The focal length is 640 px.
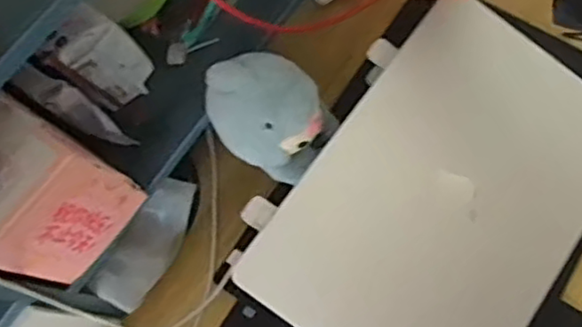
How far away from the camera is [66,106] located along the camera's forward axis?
1.566 ft

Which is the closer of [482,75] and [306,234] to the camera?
[306,234]

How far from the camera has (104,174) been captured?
1.580 ft

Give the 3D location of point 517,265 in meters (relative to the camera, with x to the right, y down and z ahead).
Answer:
(0.201, 0.092, 0.551)

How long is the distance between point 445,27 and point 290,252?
25.8cm

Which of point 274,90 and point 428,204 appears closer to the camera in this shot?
point 274,90

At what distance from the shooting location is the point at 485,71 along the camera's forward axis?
59.3 centimetres

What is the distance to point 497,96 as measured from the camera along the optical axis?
590 mm

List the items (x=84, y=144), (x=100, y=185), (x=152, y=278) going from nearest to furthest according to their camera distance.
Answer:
(x=100, y=185)
(x=84, y=144)
(x=152, y=278)

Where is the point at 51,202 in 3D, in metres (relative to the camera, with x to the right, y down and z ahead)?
(-0.145, 0.022, 0.449)

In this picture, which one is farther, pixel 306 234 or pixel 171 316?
pixel 171 316

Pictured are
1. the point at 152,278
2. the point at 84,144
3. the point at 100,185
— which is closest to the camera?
the point at 100,185

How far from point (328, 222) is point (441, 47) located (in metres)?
0.202

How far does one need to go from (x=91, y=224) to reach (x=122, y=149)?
6.8 centimetres

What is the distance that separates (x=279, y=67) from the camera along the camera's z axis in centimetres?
49.7

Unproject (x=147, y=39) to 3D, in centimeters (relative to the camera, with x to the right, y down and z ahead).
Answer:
(-11.5, -10.4, 56.1)

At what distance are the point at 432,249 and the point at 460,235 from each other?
0.031 m

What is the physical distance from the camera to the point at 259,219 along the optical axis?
52.4cm

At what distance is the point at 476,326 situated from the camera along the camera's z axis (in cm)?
52.7

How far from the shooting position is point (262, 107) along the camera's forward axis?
486 mm

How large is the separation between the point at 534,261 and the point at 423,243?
0.105 m

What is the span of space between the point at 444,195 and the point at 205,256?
226 mm

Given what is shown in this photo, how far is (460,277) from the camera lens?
54.1 cm
